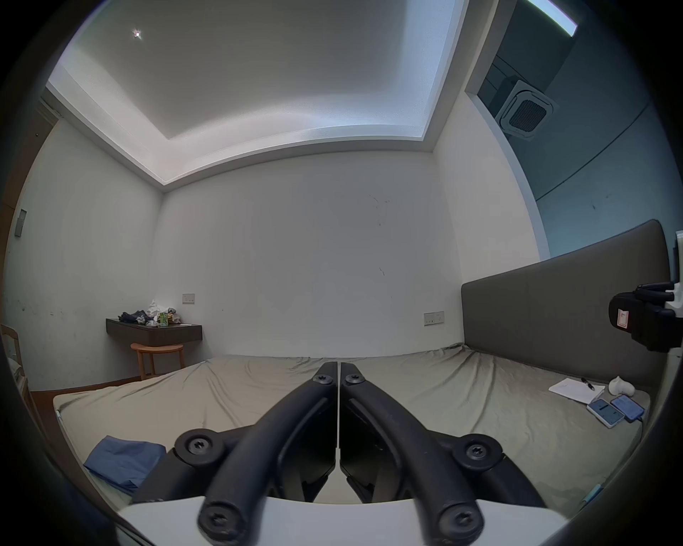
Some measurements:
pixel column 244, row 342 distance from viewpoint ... 1.49 metres.
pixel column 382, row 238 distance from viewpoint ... 1.58 metres.
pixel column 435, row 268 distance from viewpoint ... 1.52 metres.
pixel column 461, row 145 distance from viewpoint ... 1.19 metres.
